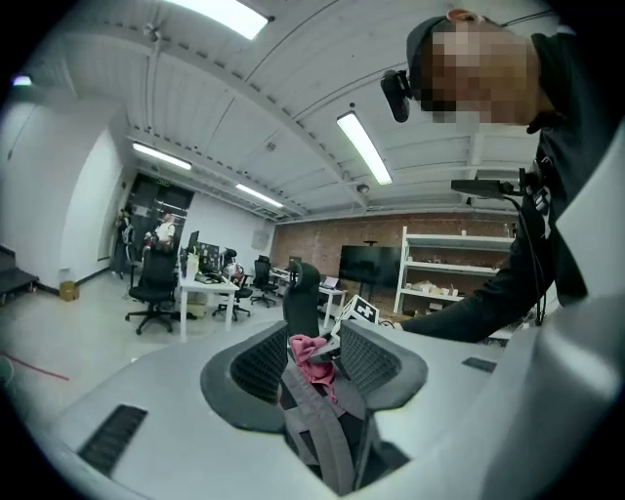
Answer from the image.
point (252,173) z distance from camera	2.98 m
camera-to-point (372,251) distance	2.67 m
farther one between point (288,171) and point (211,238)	point (211,238)
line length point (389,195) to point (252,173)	3.08 m
